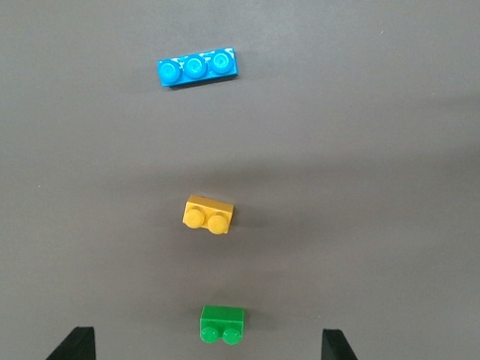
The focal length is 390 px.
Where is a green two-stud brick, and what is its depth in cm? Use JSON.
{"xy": [222, 323], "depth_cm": 55.5}
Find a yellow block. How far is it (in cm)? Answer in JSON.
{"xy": [209, 215], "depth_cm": 50.8}
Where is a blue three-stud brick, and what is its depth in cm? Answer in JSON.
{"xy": [197, 68], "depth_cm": 45.1}
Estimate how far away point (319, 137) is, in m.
0.514
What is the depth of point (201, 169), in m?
0.531
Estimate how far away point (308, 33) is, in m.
0.481
